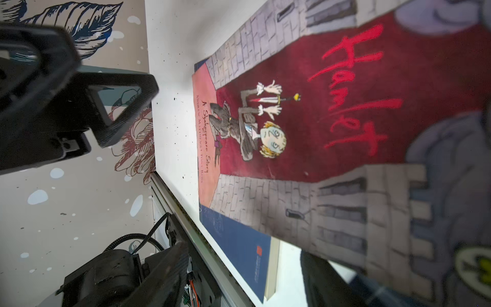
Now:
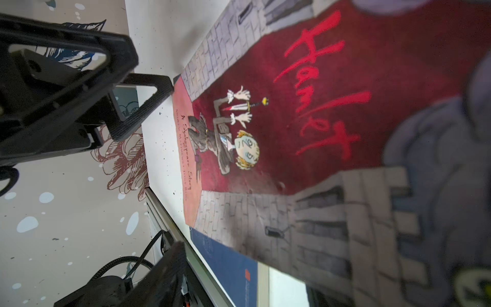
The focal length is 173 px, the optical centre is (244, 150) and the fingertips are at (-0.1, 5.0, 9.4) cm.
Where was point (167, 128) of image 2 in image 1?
[182, 114]
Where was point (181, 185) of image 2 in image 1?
[195, 168]
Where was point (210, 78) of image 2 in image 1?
[239, 69]
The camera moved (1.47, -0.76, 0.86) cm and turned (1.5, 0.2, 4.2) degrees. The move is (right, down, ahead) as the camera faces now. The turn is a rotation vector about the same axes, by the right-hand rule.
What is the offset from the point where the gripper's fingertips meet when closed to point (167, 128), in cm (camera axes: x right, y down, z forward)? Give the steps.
Same point in image 1: (182, 114)
Lens distortion: small
Corrected for the turn = (182, 114) rotated by (-1.5, -0.2, -4.2) degrees = (179, 123)
Parallax in x = 179 - 167 = 12 px
Pixels from centre = 179 - 244 = -65 px
Depth = (focal length * move right - pixels from centre * move ahead) / parallax = (173 * 1.47 - (-65) * 0.86) / 12 = (254.31 - (-55.9)) / 12 = 310.21 / 12 = 25.9 cm
Right of the camera: about -11.4 cm
Down from the camera: about -3.1 cm
Offset = (right, down, depth) - fingertips = (-11.4, -3.1, 25.9) - (-0.1, 5.0, 9.4) = (-11.3, -8.1, 16.5) cm
Would the fingertips close on that exact spot? no
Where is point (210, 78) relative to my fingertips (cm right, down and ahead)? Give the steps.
Same point in image 1: (239, 69)
Lens distortion: small
Corrected for the turn = (239, 69) rotated by (-1.5, -0.2, -4.2) degrees = (233, 75)
Parallax in x = 233 - 210 = 23 px
Pixels from centre = 233 - 244 = -11 px
Depth = (focal length * move right - pixels from centre * move ahead) / parallax = (173 * 1.47 - (-11) * 0.86) / 23 = (254.31 - (-9.46)) / 23 = 263.77 / 23 = 11.5 cm
Right of the camera: about -2.3 cm
Down from the camera: about -4.5 cm
Offset = (right, down, depth) - fingertips = (-2.3, -4.5, 11.5) - (-0.1, 5.0, 9.4) = (-2.2, -9.5, 2.1) cm
Would the fingertips close on that exact spot? no
